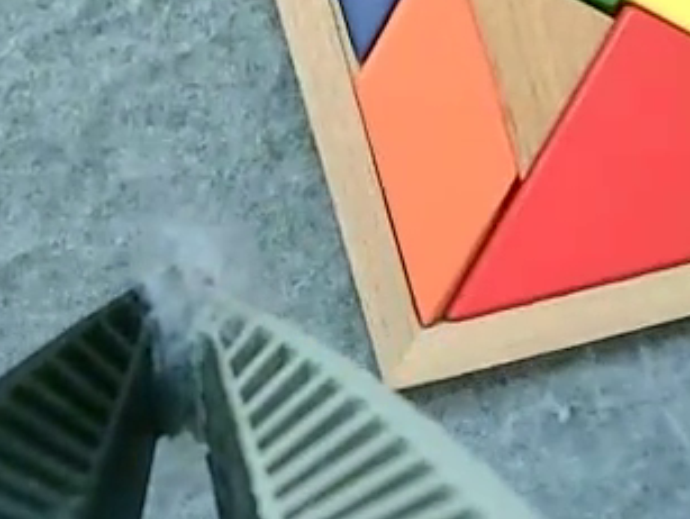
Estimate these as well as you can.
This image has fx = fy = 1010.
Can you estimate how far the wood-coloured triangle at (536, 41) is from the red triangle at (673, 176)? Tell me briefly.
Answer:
approx 35 mm
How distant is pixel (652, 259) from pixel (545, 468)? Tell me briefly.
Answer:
Looks like 46 mm.
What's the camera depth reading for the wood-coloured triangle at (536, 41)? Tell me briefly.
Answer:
It's 188 mm away.
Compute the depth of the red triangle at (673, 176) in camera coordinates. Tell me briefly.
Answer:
Its depth is about 191 mm.
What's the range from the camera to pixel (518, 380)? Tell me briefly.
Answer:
It's 204 mm away.
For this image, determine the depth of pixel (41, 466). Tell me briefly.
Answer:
97 mm, roughly.
